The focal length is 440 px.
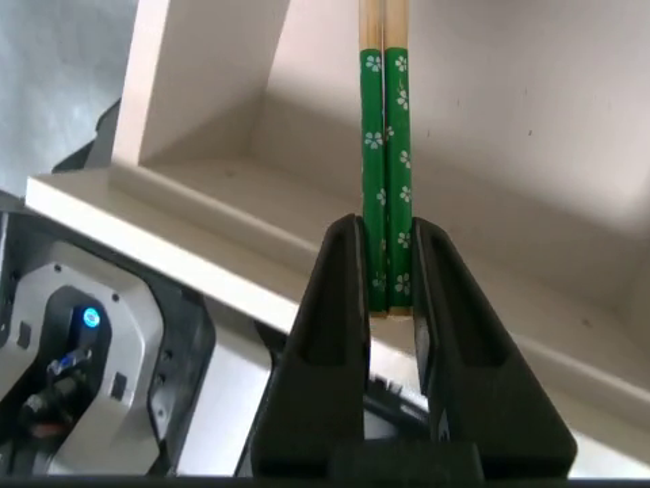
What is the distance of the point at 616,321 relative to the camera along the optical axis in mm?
295

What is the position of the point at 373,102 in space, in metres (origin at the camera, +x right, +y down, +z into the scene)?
(0.013, -0.039, 0.120)

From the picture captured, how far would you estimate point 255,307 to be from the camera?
22.0cm

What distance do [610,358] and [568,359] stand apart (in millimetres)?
39

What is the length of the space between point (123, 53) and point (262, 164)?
0.638 m

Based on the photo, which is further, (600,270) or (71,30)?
(71,30)

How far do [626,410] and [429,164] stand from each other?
206 mm

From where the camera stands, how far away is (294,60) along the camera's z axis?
1.146 ft

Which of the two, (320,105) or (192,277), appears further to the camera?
(320,105)

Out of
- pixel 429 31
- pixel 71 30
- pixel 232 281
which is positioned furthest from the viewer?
pixel 71 30

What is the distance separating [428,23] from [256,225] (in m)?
0.195

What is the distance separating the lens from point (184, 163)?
0.298 meters

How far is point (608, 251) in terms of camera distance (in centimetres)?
31.0

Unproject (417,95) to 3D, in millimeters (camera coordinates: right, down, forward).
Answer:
(70, -111, 326)

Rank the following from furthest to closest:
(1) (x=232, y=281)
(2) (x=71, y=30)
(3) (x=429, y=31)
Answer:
(2) (x=71, y=30), (3) (x=429, y=31), (1) (x=232, y=281)

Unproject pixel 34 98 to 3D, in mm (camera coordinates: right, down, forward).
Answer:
(-594, -299, 937)

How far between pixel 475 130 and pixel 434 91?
43 millimetres

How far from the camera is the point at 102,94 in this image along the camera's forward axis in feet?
2.883

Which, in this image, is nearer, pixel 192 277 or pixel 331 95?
pixel 192 277

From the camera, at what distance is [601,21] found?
0.906ft

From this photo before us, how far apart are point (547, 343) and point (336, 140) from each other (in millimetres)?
217

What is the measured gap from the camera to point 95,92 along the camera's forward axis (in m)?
0.883

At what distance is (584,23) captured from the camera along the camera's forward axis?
11.00 inches
